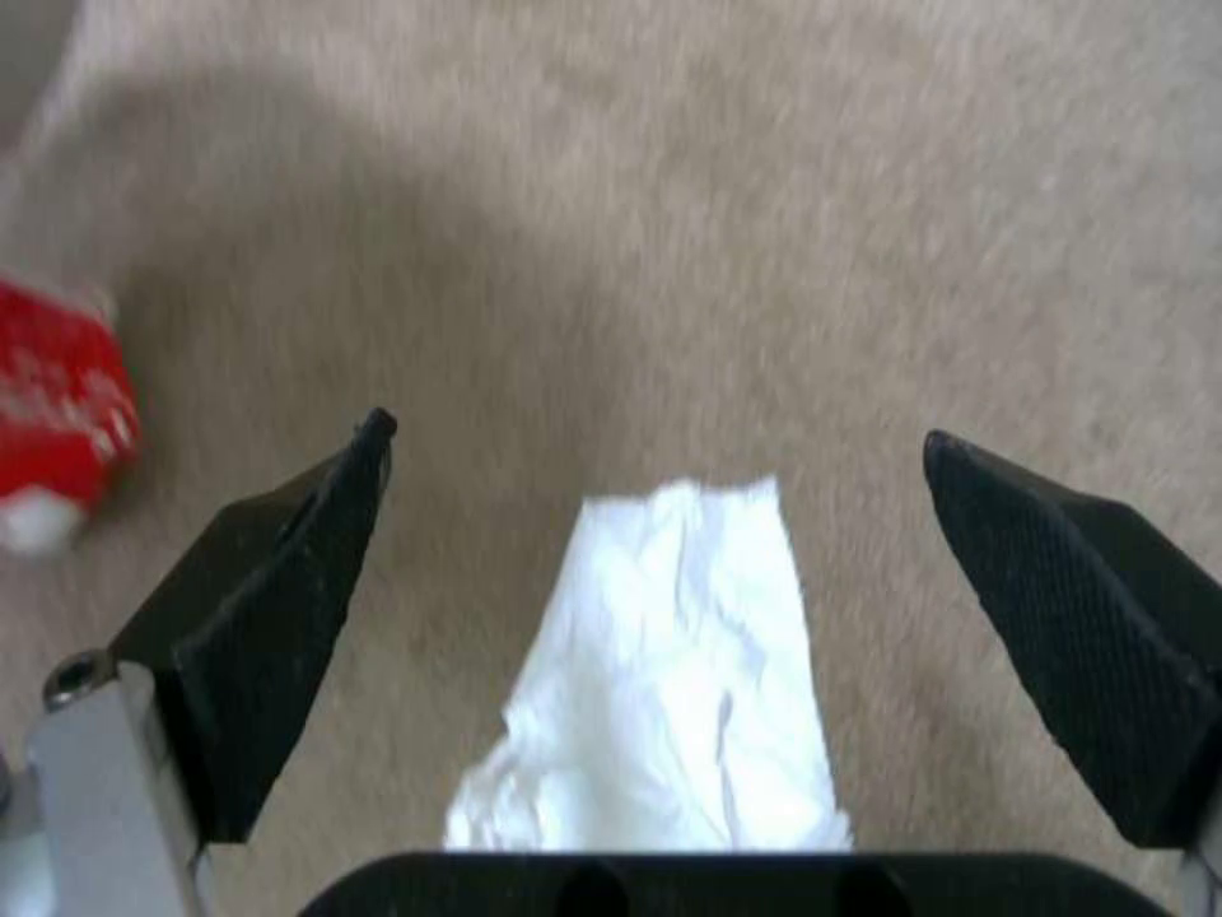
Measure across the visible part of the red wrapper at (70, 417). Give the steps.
Physical size ~ 8.4 cm
Edge pixels: (70, 297), (70, 539)
Size in the image = 539 - 297 = 242 px
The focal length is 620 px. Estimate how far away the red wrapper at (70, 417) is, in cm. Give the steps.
Depth = focal length * physical size / size in the image = 620 * 8.4 / 242 = 21.5 cm
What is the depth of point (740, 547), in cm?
19.9
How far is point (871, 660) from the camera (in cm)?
18.5
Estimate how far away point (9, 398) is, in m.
0.209
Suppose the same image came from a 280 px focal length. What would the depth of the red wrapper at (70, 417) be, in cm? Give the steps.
Depth = focal length * physical size / size in the image = 280 * 8.4 / 242 = 9.7 cm
